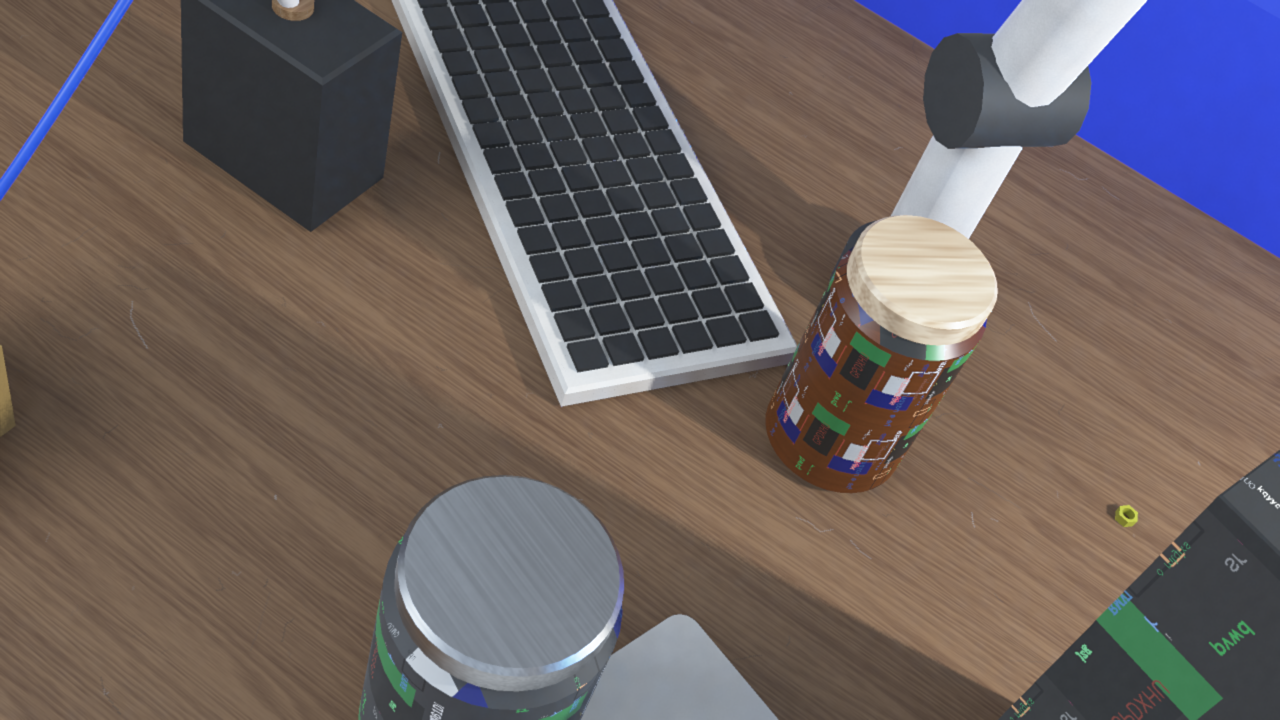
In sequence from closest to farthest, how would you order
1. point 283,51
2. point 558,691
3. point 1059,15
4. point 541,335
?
1. point 558,691
2. point 1059,15
3. point 283,51
4. point 541,335

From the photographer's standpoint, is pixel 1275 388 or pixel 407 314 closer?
pixel 407 314

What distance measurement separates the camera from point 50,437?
0.638 m

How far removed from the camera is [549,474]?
0.685 metres

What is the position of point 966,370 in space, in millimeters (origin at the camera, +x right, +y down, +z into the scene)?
(175, 6, 787)

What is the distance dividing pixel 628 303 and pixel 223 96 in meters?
0.221

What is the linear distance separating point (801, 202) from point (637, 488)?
0.752ft

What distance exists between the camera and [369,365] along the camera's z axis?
700 millimetres

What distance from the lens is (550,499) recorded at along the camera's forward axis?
20.41 inches

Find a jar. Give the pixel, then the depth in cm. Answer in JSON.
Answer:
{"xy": [880, 352], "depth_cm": 63.2}

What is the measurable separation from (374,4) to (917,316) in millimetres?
410

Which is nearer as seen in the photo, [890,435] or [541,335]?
[890,435]

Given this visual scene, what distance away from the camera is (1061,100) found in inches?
26.21

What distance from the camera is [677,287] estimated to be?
0.753 m

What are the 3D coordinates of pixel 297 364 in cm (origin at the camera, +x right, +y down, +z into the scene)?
(-16.1, 0.2, 69.1)

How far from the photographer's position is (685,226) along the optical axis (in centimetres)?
78.1

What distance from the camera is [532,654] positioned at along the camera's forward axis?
18.91 inches

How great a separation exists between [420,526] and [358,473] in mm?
171
